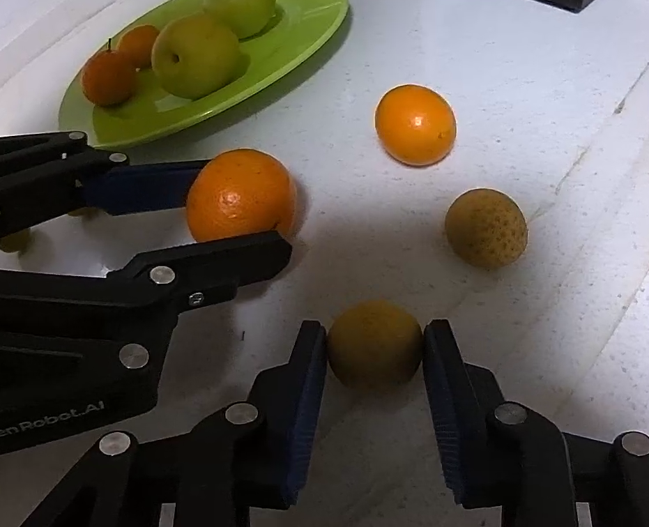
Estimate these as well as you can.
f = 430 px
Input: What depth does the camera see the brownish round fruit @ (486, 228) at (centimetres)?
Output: 12.8 cm
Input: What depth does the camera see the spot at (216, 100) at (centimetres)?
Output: 20.2 cm
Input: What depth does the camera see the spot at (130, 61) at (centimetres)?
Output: 24.5 cm
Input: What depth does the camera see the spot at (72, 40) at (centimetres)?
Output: 40.7 cm
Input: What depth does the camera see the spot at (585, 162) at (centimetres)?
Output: 15.4 cm
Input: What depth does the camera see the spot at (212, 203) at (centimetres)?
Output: 13.9 cm
